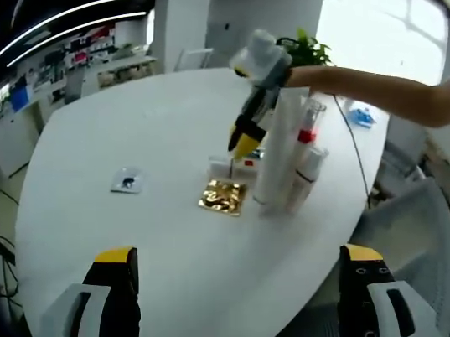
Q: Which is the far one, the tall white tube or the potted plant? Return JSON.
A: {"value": "potted plant"}
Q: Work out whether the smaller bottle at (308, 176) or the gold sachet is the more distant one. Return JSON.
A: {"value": "gold sachet"}
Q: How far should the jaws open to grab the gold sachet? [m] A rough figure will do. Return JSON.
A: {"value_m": 0.06}
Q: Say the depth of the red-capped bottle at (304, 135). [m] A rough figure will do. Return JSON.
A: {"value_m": 0.20}
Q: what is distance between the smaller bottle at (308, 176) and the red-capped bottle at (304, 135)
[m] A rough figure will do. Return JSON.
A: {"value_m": 0.05}
